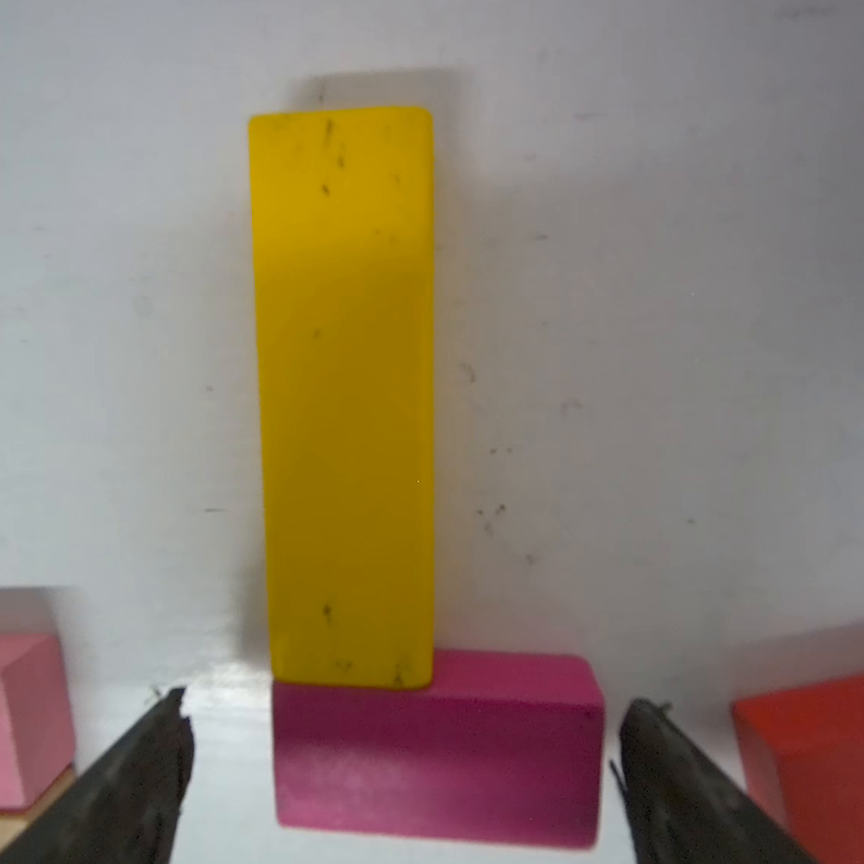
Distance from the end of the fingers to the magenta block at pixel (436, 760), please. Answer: approx. 0.7cm
